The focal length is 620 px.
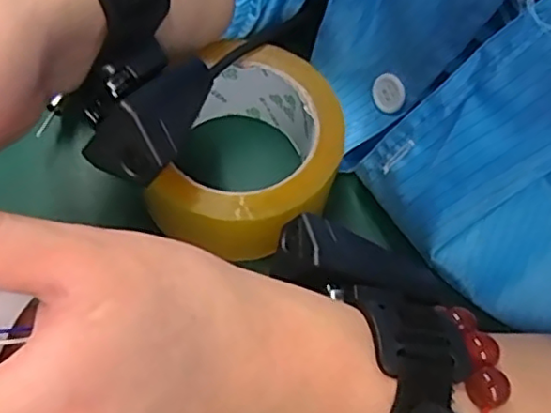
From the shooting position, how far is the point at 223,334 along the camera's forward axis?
18.4 centimetres

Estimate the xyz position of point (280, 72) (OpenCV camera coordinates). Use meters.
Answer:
(0.002, -0.069, 0.322)

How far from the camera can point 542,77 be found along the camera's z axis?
0.730ft

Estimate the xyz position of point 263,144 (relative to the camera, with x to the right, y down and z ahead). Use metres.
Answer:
(-0.007, -0.036, 0.358)

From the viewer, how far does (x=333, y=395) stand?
0.201 metres

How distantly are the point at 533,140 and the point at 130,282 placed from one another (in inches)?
5.92

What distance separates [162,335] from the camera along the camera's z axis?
0.557 ft

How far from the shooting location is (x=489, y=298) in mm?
306

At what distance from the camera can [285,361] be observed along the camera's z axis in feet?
0.639

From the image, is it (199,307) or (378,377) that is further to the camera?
(378,377)

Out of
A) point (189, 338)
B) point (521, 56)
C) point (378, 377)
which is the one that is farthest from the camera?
point (521, 56)

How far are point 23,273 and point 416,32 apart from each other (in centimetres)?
20.0

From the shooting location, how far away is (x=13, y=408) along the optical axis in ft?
0.482

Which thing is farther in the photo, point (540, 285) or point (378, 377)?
point (540, 285)

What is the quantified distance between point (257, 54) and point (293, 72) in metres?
0.021

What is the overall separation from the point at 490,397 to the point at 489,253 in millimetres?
94

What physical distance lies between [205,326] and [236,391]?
2.5 cm

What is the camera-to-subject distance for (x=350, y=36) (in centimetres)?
31.0

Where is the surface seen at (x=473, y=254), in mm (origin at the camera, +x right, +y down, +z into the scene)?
(91, 22, 291)

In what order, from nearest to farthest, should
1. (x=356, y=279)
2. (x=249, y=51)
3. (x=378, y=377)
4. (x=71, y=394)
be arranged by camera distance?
1. (x=71, y=394)
2. (x=378, y=377)
3. (x=356, y=279)
4. (x=249, y=51)

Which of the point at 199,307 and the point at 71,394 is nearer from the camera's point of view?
the point at 71,394

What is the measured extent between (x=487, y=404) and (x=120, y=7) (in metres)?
0.189

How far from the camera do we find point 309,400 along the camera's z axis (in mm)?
201
